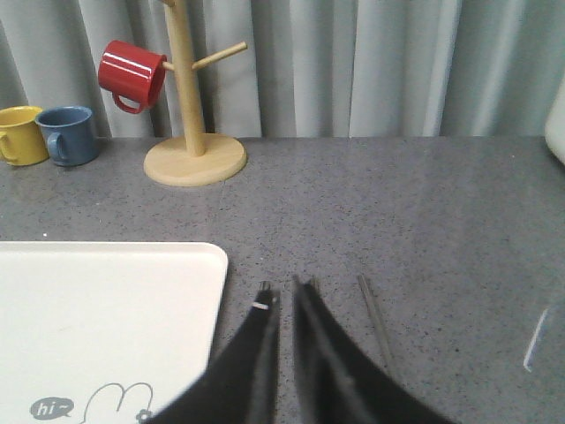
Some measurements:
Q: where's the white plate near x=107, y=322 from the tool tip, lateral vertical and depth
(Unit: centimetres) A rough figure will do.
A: left: 16cm; down: 17cm; forward: 23cm
